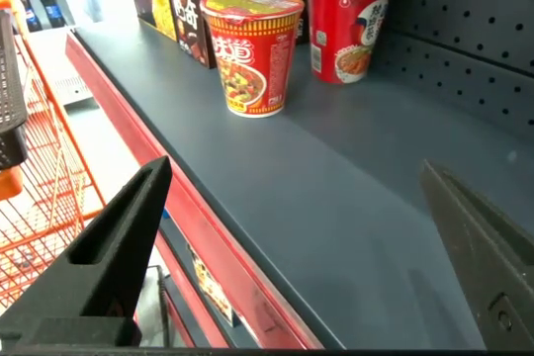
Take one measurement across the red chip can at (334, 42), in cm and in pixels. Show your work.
True span ≈ 7.9 cm
Opposite edges: (311, 42), (374, 42)
Span in the image = 374 - 311 = 63 px
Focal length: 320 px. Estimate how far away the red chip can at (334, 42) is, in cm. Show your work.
Depth = focal length · true span / span in the image = 320 · 7.9 / 63 = 40.1 cm
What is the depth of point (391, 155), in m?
0.320
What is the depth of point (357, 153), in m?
0.323
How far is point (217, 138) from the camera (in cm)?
34.3
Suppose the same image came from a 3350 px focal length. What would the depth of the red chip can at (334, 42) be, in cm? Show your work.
Depth = focal length · true span / span in the image = 3350 · 7.9 / 63 = 420.1 cm
